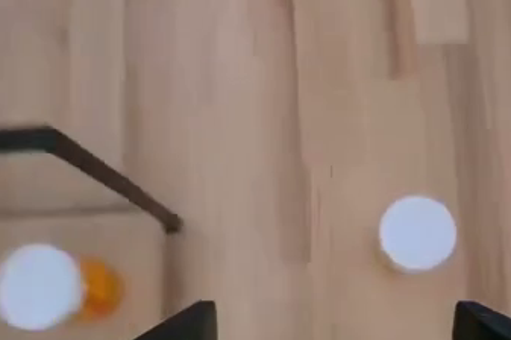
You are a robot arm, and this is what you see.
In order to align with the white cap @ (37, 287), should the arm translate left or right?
left
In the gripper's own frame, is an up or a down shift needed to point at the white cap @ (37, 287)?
down
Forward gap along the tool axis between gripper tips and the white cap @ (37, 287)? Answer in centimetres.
13.7cm
